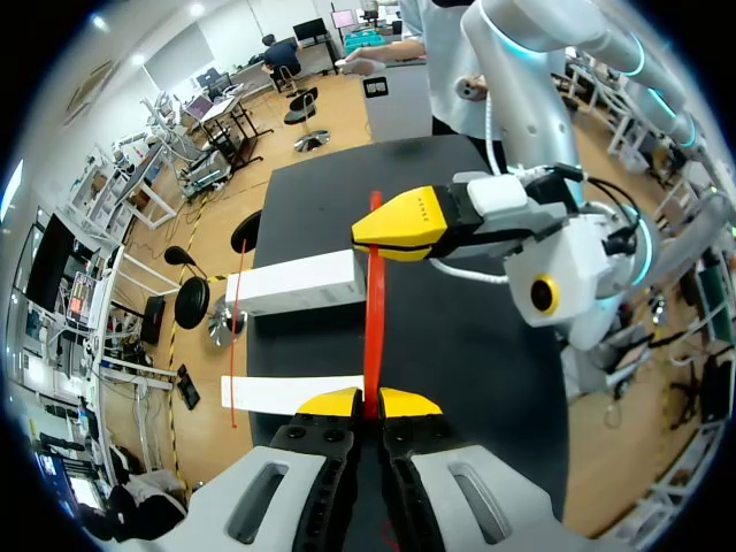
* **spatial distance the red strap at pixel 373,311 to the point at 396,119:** 1837 millimetres
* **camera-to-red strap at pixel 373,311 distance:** 124 millimetres
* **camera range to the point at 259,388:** 356 millimetres
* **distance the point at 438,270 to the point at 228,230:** 1959 millimetres
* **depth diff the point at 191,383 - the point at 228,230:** -503 millimetres
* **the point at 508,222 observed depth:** 121 millimetres
